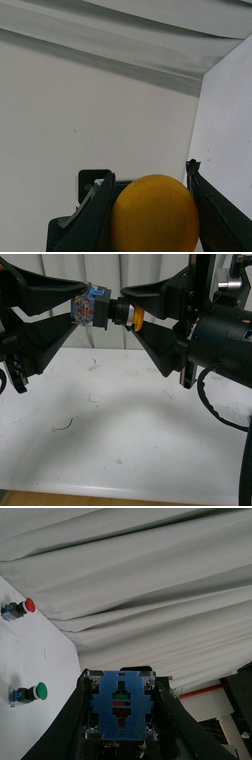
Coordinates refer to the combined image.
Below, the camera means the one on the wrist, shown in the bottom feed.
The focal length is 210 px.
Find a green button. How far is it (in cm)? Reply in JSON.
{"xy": [30, 693], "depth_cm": 42.7}
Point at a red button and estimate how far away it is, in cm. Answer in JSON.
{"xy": [19, 608], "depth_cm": 49.6}
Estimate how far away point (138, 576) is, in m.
0.629
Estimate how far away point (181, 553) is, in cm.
56.9
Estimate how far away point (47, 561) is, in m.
0.507
